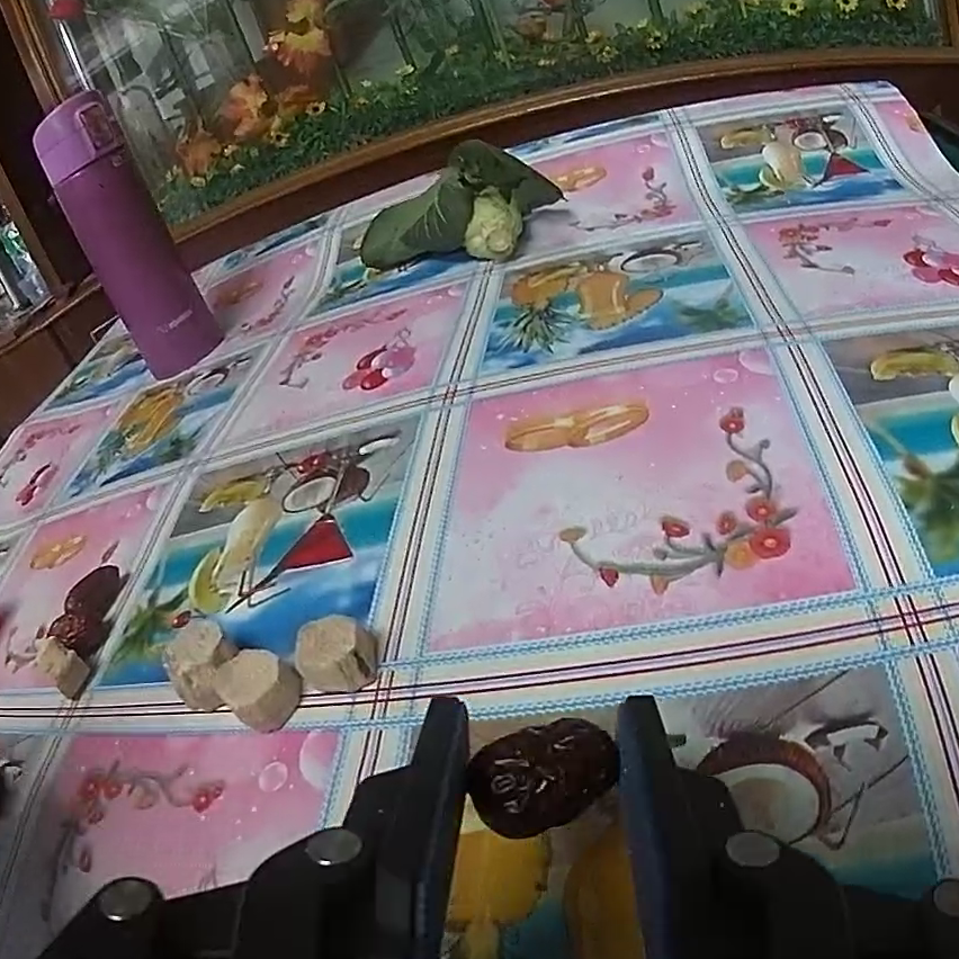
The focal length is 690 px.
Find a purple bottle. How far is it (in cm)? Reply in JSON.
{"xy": [79, 145], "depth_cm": 32.6}
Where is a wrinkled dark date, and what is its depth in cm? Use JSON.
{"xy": [535, 780], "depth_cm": 11.3}
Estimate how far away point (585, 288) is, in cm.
34.9
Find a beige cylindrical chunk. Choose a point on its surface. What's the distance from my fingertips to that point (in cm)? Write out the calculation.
Where the fingertips would meet: pixel (541, 736), depth ≈ 12.9 cm
Beige cylindrical chunk: pixel (334, 648), depth ≈ 19.1 cm
Forward = object depth - fingertip depth = 19.1 - 12.9 = 6.2 cm
Right of the fingertips ≈ -5.9 cm
Down from the fingertips ≈ -0.7 cm
Total distance = √(forward² + right² + down²) = √(6.2² + (-5.9)² + (-0.7)²) = 8.6 cm
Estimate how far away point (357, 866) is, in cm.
7.6
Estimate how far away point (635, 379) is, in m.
0.268
